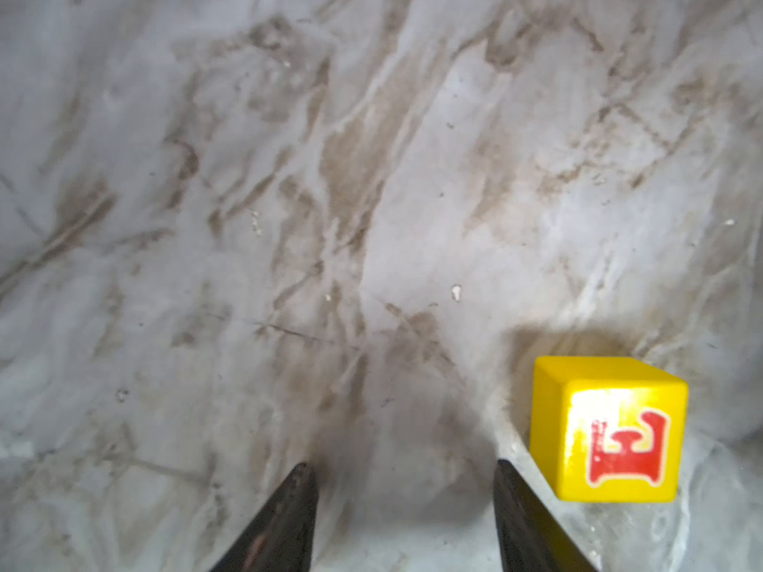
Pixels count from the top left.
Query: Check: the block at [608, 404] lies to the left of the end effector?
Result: No
